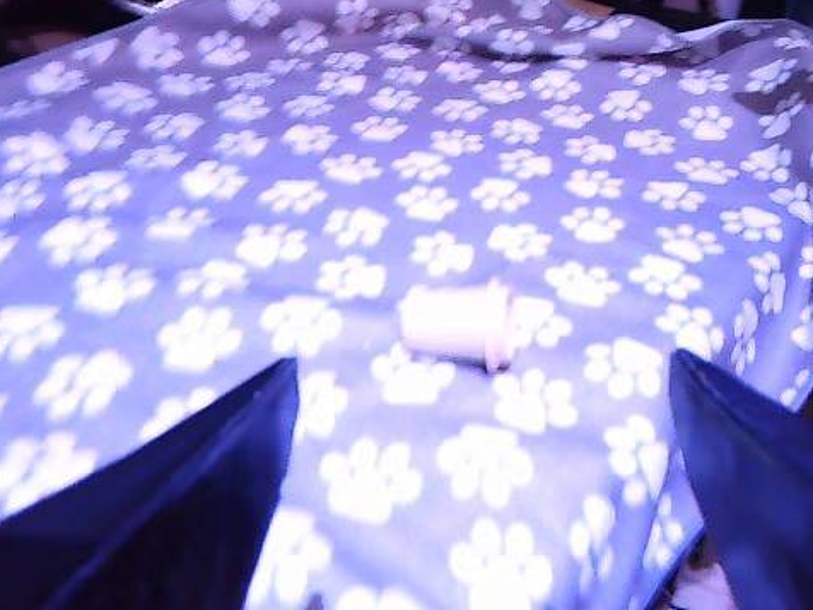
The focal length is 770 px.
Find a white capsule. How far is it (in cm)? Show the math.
Pixel: (456, 325)
Edge pixels: (402, 328), (511, 328)
Span in pixels = 511 - 402 = 109 px
Actual span ≈ 4.6 cm
Distance = focal length * actual span / span in pixels = 770 * 4.6 / 109 = 32.5 cm
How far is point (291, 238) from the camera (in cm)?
38.3
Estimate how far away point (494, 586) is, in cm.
24.1
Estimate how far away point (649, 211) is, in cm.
42.6
